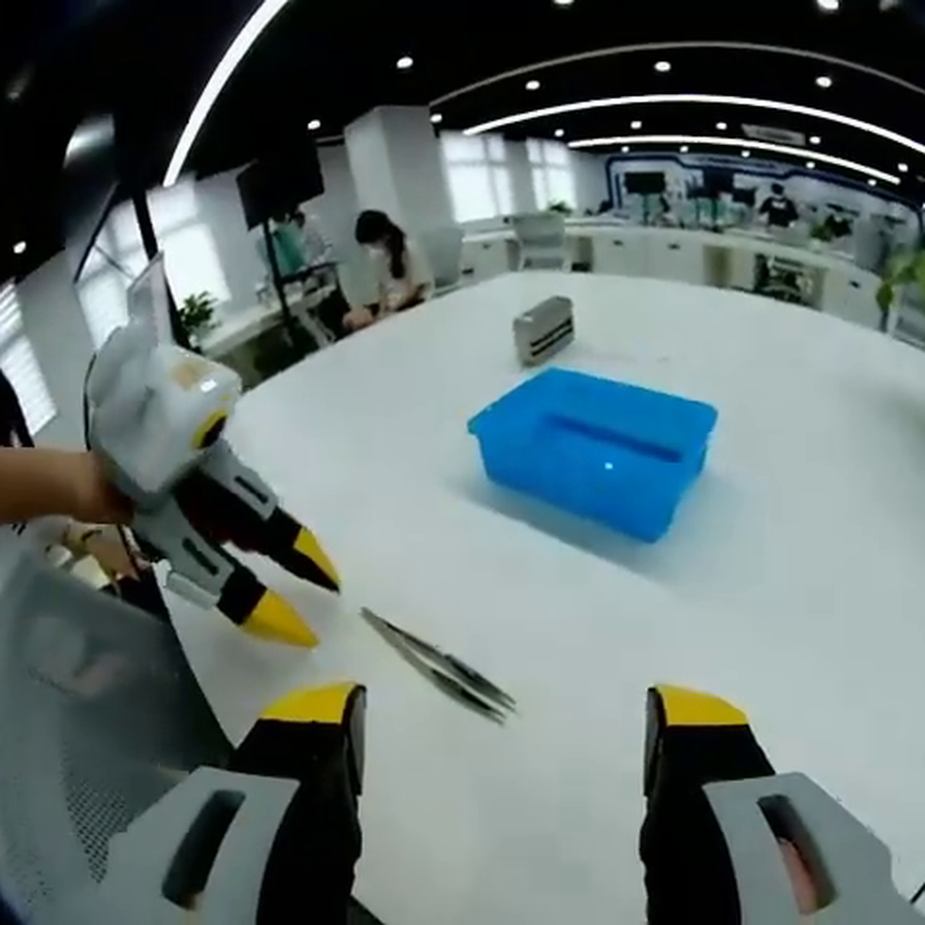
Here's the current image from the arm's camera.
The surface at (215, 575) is 8 cm above the work surface.
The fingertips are 8 cm off the work surface.
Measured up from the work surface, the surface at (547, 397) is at 3 cm.
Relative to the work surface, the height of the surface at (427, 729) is 0 cm.
